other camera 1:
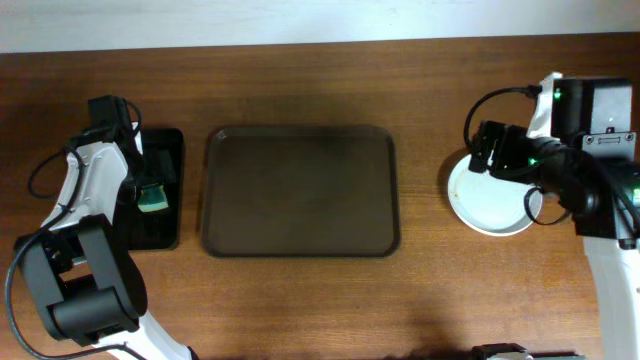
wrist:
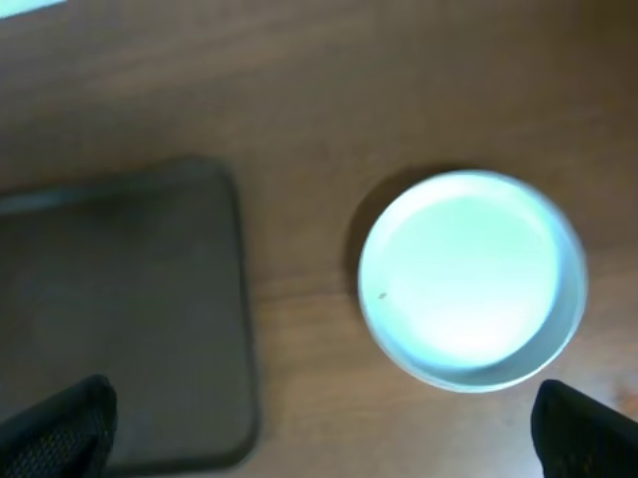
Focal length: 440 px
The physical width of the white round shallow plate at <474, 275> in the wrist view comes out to 18.8 centimeters.
